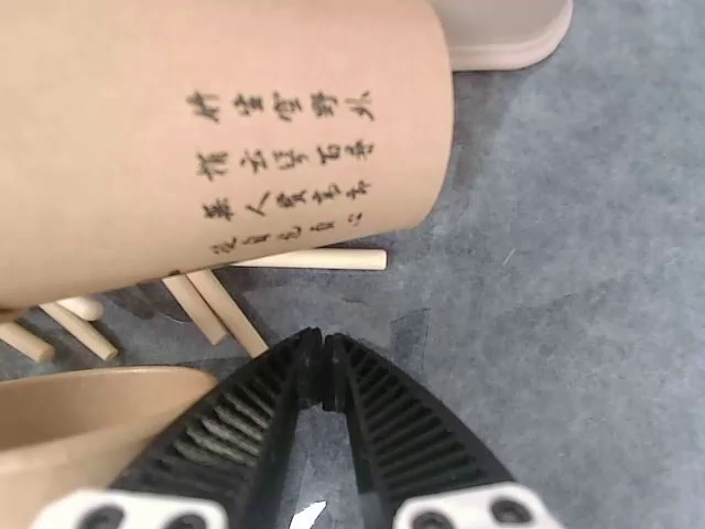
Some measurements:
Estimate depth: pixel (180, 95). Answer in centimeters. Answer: roughly 8.0cm
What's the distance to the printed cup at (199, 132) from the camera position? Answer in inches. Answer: roughly 3.2in
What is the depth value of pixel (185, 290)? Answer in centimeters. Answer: roughly 14.6cm
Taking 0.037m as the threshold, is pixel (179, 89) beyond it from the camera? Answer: yep
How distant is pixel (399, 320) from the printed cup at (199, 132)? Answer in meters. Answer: roughly 0.082m
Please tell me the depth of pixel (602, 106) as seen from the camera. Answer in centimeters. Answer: roughly 14.9cm
